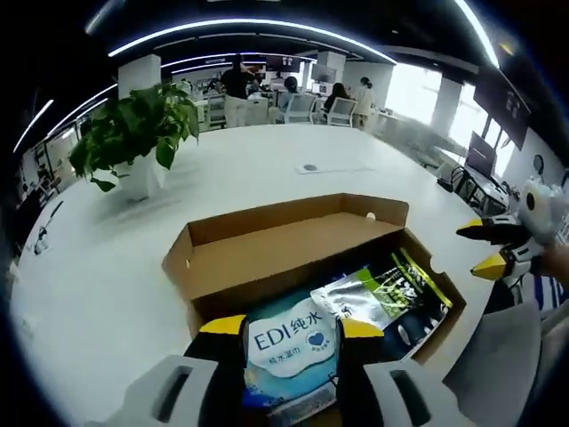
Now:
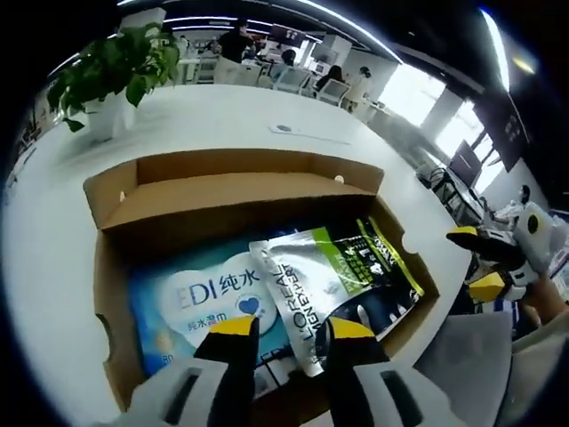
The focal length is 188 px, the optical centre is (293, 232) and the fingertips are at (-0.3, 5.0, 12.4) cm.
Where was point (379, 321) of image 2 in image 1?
[416, 335]
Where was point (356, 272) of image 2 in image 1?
[395, 299]
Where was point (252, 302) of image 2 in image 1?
[319, 336]
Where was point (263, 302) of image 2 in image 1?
[327, 335]
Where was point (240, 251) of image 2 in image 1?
[303, 297]
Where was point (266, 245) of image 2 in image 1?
[323, 291]
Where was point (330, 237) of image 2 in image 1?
[371, 275]
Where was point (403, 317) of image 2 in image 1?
[435, 328]
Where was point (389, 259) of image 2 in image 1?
[421, 281]
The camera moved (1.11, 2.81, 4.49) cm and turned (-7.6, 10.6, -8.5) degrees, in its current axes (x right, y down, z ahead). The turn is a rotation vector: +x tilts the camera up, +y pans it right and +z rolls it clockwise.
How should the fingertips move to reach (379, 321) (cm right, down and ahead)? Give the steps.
Match in image 1: (416, 335)
Lens distortion: too large to triangulate
Depth by eye ~ 13.8 cm
Right of the camera ~ 7.5 cm
Down from the camera ~ 7.8 cm
From the fingertips = (right, down, depth) - fingertips = (7.5, 7.8, 13.8) - (-0.3, 5.0, 12.4) = (7.8, 2.8, 1.4) cm
Between the fingers? no
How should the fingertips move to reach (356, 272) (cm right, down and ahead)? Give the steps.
Match in image 1: (395, 299)
Lens distortion: too large to triangulate
Depth by eye ~ 16.6 cm
Right of the camera ~ 6.0 cm
Down from the camera ~ 3.8 cm
From the fingertips = (right, down, depth) - fingertips = (6.0, 3.8, 16.6) - (-0.3, 5.0, 12.4) = (6.3, -1.2, 4.2) cm
Between the fingers? no
